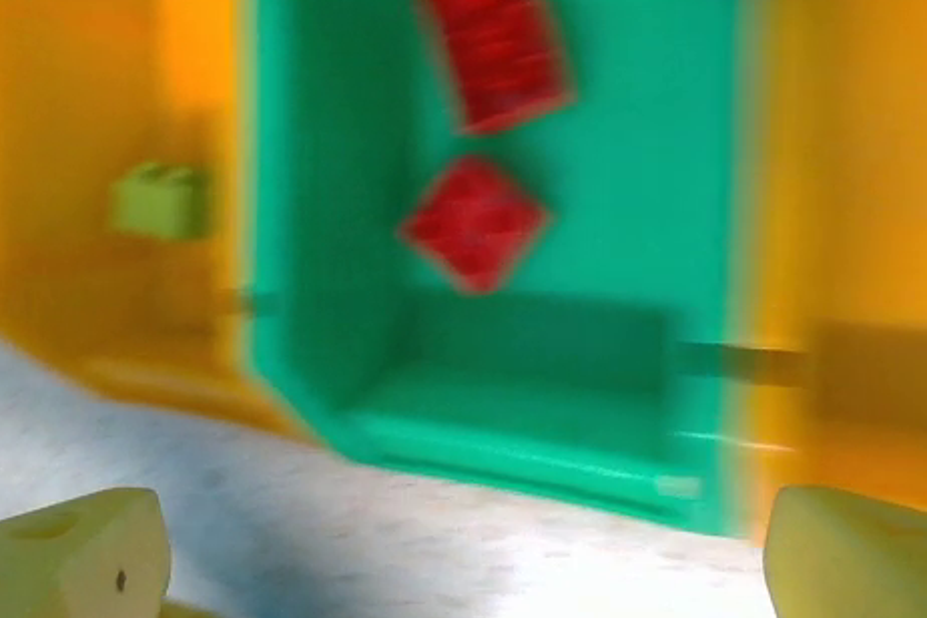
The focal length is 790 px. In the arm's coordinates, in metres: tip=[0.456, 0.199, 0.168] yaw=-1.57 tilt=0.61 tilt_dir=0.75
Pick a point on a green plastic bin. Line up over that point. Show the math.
Green plastic bin: pixel (610, 410)
Spot straight below the gripper: (686, 340)
Gap right in the picture ~ -0.019 m
Gap up in the picture ~ -0.020 m
Picture right, in the arm's axes = (cos(yaw), sin(yaw)) = (cos(-1.57), sin(-1.57)) = (0.001, -1.000)
Picture up, in the arm's axes = (-sin(yaw), cos(yaw)) = (1.000, 0.001)
Move = gap right * picture right + gap up * picture up = -0.019 * (0.001, -1.000) + (-0.020) * (1.000, 0.001) = (-0.020, 0.019) m
New position = tip + move = (0.456, 0.199) + (-0.020, 0.019) = (0.436, 0.218) m
Distance to move = sqrt((-0.020)**2 + 0.019**2) = 0.028 m
Already lined up (within 0.02 m)? 0.028 >= 0.02, so no
